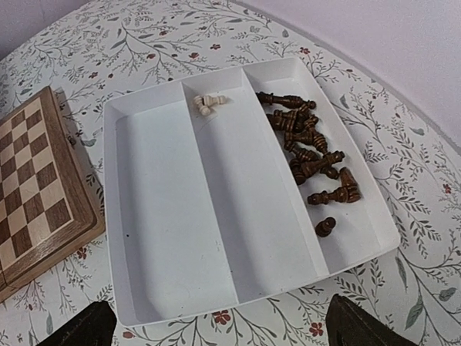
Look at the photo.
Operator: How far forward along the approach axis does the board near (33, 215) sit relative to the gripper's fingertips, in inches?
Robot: 6.0 inches.
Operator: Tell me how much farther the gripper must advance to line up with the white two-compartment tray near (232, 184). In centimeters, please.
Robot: 18.8 centimeters.
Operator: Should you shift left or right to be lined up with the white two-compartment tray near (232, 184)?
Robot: Right.
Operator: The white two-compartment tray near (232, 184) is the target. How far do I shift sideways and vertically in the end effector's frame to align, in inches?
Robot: Right: 0.7 inches, down: 1.3 inches.
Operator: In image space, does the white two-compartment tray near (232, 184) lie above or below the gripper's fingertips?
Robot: Above.
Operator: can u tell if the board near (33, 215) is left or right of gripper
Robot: Left.
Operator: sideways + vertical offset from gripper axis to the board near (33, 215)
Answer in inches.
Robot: Left: 8.4 inches, down: 2.2 inches.
